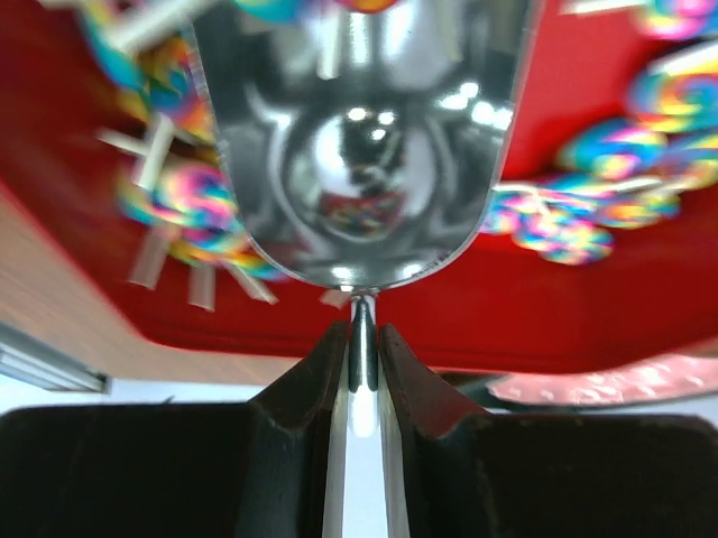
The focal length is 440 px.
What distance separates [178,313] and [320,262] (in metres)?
0.087

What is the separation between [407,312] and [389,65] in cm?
11.2

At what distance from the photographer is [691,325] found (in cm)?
13.1

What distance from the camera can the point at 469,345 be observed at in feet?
0.595

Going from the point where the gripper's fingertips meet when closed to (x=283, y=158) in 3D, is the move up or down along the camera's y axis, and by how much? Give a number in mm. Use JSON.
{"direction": "up", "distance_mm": 47}

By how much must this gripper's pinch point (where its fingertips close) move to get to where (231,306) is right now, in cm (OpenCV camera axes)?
(-5.5, -0.5, 3.3)

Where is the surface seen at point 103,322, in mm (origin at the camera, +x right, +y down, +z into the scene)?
(-198, 35, 328)

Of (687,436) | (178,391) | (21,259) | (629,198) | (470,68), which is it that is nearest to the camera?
(687,436)

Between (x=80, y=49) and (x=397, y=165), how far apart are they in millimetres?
85

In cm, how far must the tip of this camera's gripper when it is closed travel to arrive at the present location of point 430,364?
4.6

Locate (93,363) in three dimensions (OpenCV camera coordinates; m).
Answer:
(-0.289, 0.092, 0.460)

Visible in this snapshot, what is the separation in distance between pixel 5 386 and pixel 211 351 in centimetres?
57.2

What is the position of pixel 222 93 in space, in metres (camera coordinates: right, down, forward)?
(-0.032, -0.041, 0.098)

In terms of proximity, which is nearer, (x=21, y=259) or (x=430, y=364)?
(x=430, y=364)

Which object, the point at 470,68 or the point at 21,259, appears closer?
the point at 470,68

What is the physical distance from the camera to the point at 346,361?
0.393ft

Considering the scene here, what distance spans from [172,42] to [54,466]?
0.104m

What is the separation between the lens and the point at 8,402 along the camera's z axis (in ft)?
1.831

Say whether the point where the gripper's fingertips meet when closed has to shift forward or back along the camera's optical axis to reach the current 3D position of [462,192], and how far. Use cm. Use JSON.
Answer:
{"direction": "back", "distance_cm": 3.2}

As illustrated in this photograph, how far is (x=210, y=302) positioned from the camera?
0.181 meters

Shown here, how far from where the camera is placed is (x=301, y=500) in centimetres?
6.1

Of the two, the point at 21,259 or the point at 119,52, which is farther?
the point at 21,259

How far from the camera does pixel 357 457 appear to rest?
58.6cm

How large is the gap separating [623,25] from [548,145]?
1.55 inches

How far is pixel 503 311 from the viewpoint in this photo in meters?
0.181

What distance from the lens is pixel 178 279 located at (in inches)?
7.12

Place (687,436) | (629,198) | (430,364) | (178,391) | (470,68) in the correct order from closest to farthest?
(687,436) → (470,68) → (629,198) → (430,364) → (178,391)
